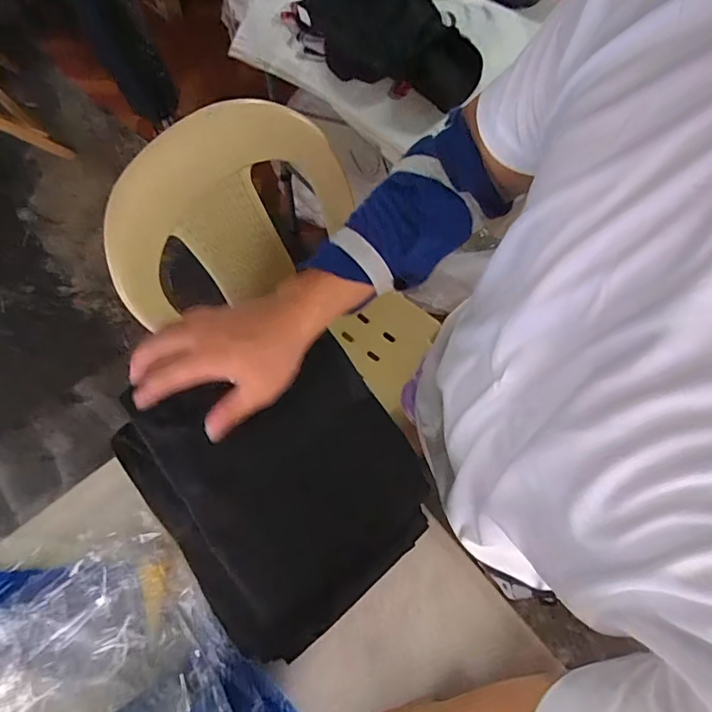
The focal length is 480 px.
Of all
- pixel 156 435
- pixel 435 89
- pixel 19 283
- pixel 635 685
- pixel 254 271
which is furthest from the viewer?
pixel 19 283

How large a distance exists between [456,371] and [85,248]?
5.815 feet

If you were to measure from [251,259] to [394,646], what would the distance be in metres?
0.672

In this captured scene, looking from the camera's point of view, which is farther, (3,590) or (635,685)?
(3,590)

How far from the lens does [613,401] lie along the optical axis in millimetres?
217

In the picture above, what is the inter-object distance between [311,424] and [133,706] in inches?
12.96

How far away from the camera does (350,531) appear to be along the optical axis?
469 millimetres

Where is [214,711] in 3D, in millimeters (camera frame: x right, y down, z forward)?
(-132, 331, 446)

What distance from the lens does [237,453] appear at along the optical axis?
47.4 centimetres

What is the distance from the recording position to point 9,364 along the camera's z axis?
152.4 cm

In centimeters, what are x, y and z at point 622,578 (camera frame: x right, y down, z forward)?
(12.0, 10.0, 21.5)

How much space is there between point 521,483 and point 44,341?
5.436 feet

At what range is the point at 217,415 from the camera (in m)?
0.421

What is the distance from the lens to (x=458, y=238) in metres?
0.418

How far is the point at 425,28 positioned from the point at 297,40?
0.235 metres

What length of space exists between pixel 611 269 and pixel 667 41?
0.095 meters

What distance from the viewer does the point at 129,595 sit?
1.694ft

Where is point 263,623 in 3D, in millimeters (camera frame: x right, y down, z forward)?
(-86, 249, 446)

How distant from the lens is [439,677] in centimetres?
51.7

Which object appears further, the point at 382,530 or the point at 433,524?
the point at 433,524

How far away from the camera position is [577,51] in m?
0.257

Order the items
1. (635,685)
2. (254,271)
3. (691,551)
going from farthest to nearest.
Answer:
1. (254,271)
2. (635,685)
3. (691,551)
